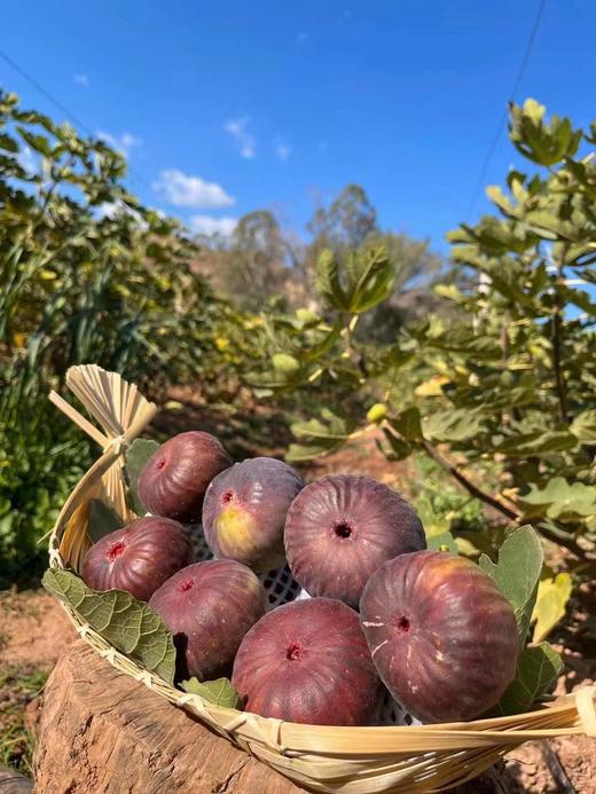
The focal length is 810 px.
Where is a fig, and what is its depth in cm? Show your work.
Position in the image: (440, 635)
Edge pixels: (397, 557), (483, 713)
Size in the image = √((483 − 397)² + (713 − 557)²) = 178 px
True size ≈ 5.6 cm
Depth = focal length × true size / size in the image = 810 × 5.6 / 178 = 25.5 cm
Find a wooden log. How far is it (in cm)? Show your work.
Position in the image: (143, 739)
Edge pixels: (40, 718), (511, 791)
Size in the image = √((511 − 40)² + (791 − 718)²) = 477 px
True size ≈ 17.6 cm
Depth = focal length × true size / size in the image = 810 × 17.6 / 477 = 29.9 cm
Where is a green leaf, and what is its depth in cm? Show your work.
Position in the image: (118, 621)
Edge pixels: (46, 571), (174, 662)
Size in the image = √((174 − 46)² + (662 − 571)²) = 157 px
True size ≈ 5.6 cm
Depth = focal length × true size / size in the image = 810 × 5.6 / 157 = 28.9 cm
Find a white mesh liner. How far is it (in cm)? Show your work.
Position in the image: (295, 592)
Edge pixels: (194, 524), (421, 723)
Size in the image = √((421 − 194)² + (723 − 524)²) = 302 px
True size ≈ 13.3 cm
Depth = focal length × true size / size in the image = 810 × 13.3 / 302 = 35.7 cm
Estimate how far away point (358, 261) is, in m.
0.410
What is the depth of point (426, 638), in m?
0.255
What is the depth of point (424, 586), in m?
0.261
